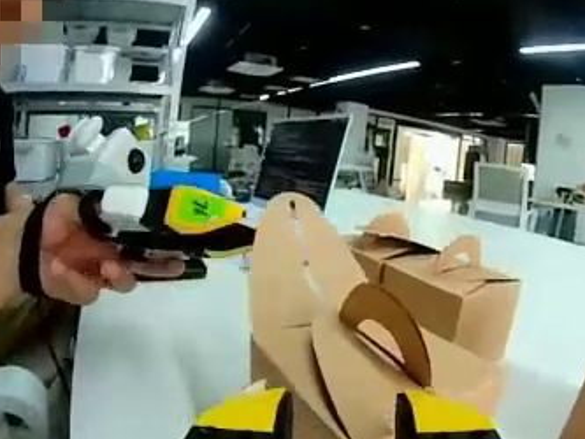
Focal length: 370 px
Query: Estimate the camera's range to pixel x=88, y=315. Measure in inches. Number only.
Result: 13.5
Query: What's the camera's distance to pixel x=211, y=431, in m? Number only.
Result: 0.079
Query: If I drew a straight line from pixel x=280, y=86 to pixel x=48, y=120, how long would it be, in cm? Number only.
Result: 362.7
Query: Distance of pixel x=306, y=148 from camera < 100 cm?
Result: yes
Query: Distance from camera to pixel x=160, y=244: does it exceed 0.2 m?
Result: yes
